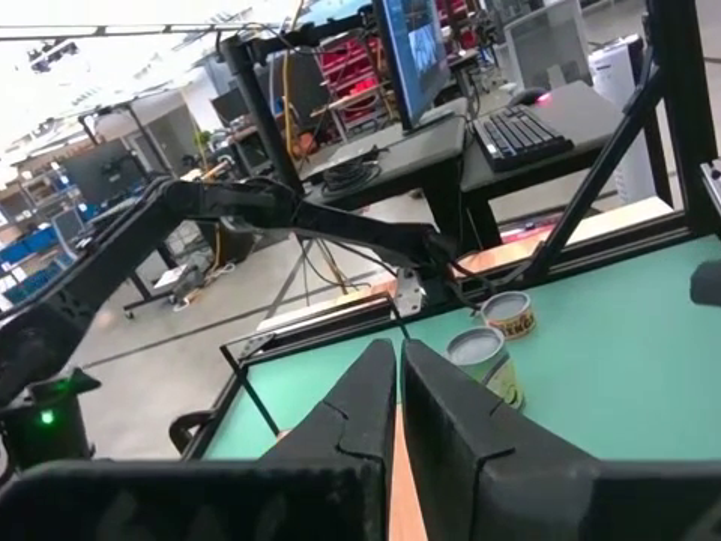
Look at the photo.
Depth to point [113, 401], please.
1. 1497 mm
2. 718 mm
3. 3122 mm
3

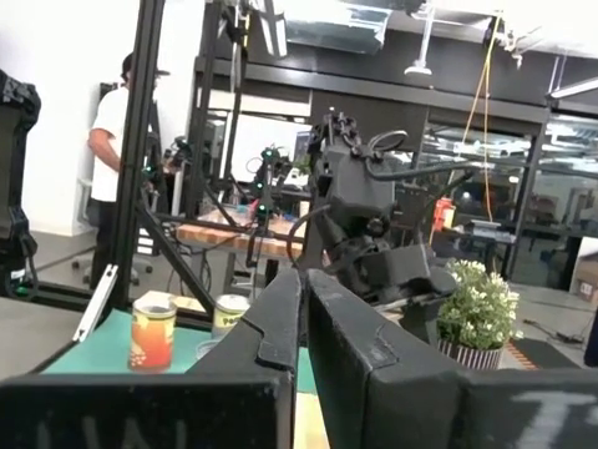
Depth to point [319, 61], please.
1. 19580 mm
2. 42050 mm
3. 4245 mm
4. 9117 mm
3

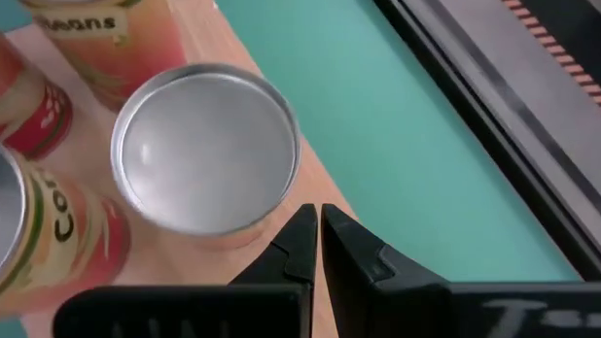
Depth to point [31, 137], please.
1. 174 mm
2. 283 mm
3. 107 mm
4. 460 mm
1

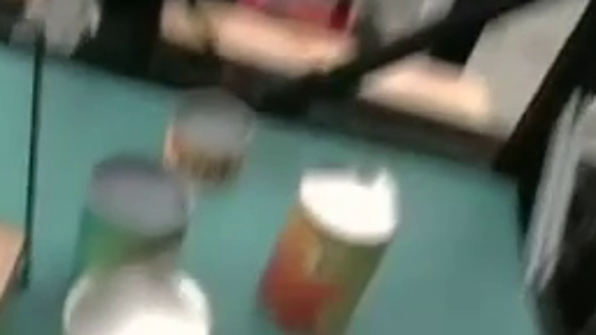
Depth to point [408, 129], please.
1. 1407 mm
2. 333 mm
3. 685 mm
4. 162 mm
3

